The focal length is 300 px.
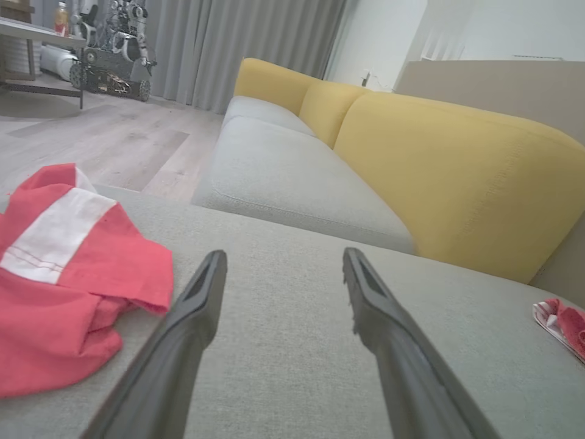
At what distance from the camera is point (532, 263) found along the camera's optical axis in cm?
75.9

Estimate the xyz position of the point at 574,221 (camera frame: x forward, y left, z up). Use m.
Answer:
(0.712, -0.679, -0.003)

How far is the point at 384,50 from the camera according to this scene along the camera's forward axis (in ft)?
6.836

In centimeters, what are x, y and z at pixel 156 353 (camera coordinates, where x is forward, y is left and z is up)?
(6.4, 3.0, -3.0)

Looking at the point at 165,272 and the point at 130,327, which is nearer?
the point at 130,327

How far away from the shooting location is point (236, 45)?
3.316 m

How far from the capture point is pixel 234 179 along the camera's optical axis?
69.8 centimetres

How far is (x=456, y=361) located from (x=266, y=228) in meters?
0.300

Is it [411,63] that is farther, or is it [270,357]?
[411,63]

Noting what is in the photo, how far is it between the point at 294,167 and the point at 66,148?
1.238 meters

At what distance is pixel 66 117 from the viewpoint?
1792 mm

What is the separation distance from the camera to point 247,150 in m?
0.901

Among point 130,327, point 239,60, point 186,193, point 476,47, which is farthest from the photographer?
point 239,60

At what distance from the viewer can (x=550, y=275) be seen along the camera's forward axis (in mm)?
775

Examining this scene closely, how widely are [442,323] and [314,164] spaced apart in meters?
0.717

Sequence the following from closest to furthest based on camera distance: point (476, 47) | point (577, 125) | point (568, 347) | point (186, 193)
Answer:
point (568, 347) → point (577, 125) → point (186, 193) → point (476, 47)

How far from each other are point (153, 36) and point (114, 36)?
485 millimetres

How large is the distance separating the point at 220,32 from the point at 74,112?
1966 mm

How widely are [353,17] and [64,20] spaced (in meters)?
2.378

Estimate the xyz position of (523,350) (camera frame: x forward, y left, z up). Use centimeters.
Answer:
(36.0, -28.6, -16.2)

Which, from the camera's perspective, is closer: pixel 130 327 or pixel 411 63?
pixel 130 327

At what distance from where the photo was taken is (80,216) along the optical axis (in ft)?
0.900

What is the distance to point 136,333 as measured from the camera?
0.745 ft
